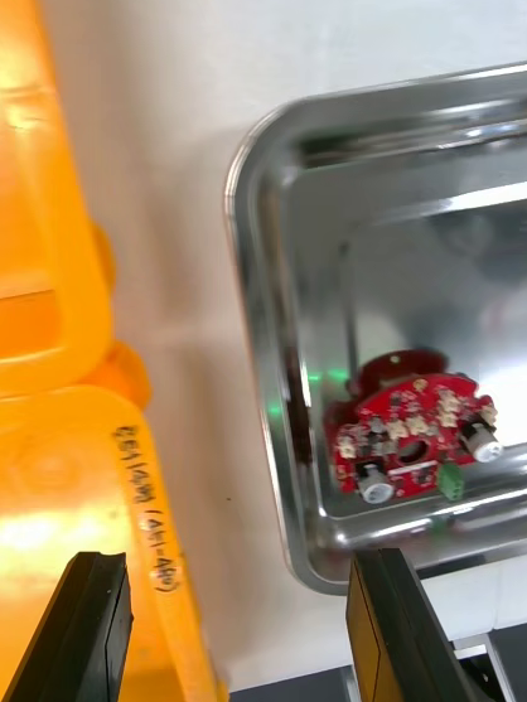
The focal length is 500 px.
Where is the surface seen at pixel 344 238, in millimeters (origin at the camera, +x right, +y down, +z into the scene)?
(38, -53, 235)

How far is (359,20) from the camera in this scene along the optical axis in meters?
0.200

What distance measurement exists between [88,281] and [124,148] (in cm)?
7.9

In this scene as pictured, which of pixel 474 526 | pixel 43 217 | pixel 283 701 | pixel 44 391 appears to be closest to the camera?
pixel 43 217

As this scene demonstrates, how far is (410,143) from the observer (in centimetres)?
21.9

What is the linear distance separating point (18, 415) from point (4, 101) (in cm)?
10.3

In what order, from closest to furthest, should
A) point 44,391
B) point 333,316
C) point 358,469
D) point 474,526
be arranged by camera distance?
1. point 44,391
2. point 333,316
3. point 358,469
4. point 474,526

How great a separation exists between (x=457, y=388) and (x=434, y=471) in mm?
61

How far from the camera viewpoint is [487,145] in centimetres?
22.7

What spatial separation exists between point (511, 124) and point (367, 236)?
0.264 feet

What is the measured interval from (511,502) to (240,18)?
0.301 m

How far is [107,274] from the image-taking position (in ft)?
0.726

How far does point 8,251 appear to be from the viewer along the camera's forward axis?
21.3cm

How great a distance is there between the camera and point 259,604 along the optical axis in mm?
325

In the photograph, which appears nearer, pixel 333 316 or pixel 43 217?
pixel 43 217

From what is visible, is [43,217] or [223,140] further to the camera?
[223,140]

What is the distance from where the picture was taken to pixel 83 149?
20.3 centimetres

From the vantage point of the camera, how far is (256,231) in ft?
0.664

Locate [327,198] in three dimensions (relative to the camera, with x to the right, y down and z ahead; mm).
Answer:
(29, -70, 225)

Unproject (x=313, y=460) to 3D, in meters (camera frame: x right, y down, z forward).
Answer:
(0.028, 0.061, 0.281)

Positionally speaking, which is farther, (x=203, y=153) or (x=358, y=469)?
(x=358, y=469)

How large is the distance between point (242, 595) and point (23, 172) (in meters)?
0.281

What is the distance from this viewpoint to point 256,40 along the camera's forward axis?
0.647ft
